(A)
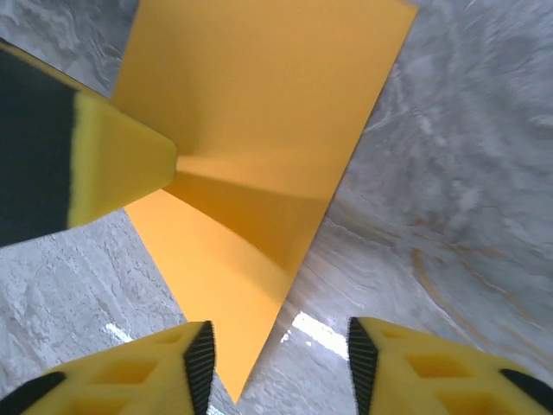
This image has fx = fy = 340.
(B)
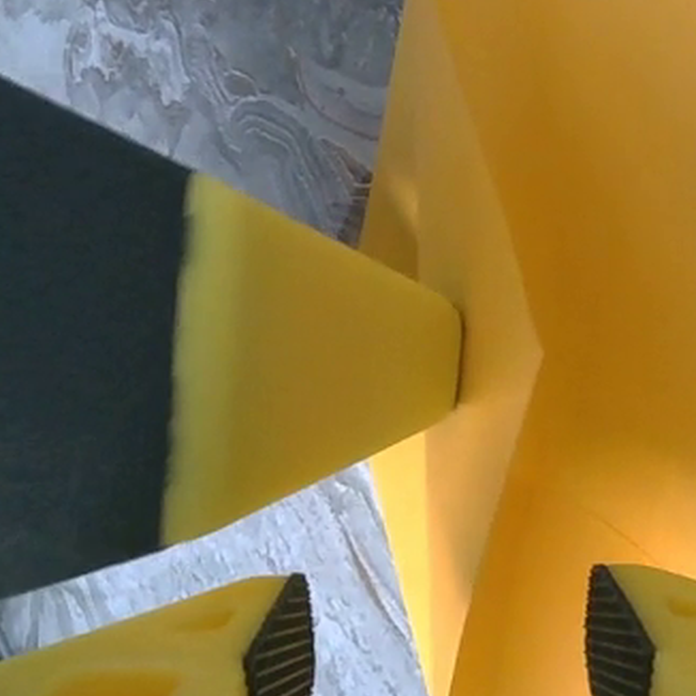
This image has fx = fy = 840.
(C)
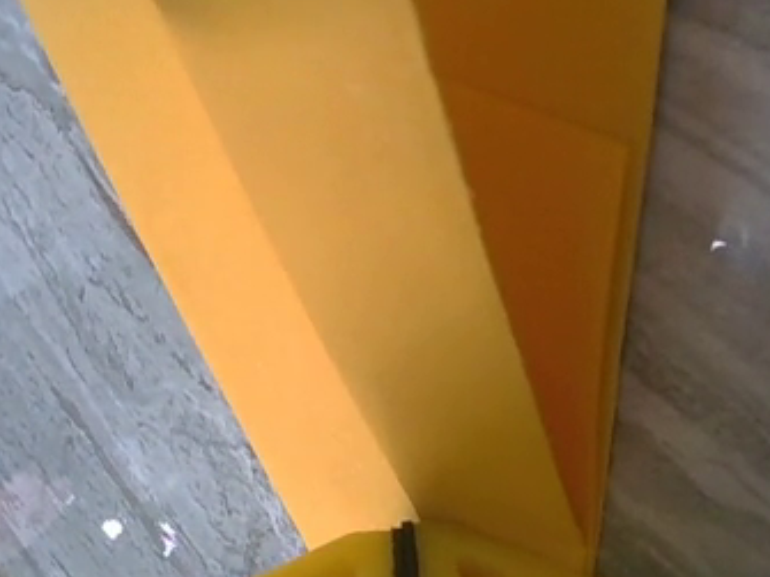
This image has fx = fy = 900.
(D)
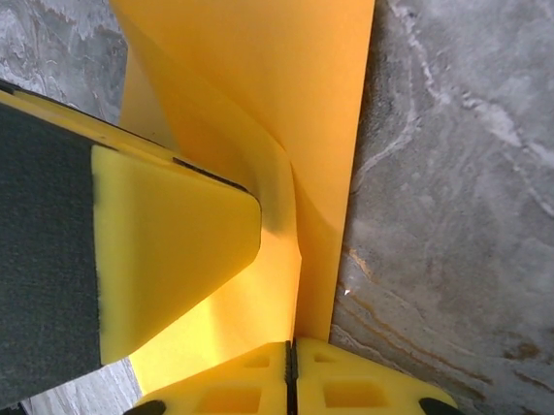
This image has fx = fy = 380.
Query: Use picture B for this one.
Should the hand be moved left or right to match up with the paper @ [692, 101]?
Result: That's right.
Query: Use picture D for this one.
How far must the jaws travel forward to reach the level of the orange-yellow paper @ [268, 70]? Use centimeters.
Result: The orange-yellow paper @ [268, 70] is 2.3 cm ahead.
